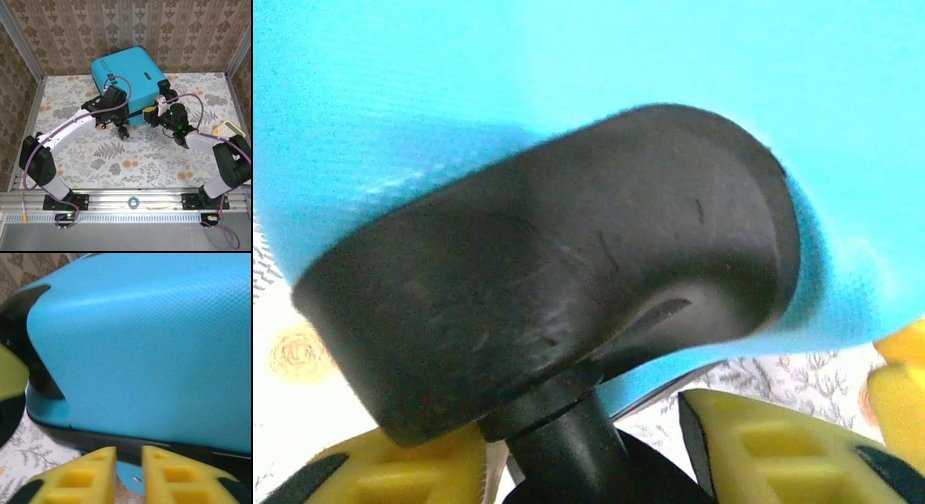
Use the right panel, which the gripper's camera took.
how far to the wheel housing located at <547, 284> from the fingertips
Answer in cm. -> 5.1 cm in a straight line.
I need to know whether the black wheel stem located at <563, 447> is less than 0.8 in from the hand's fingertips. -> No.
